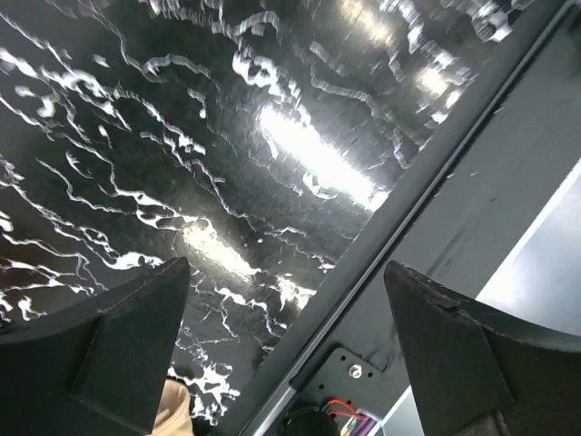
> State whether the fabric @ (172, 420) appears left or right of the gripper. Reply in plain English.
Looks like left.
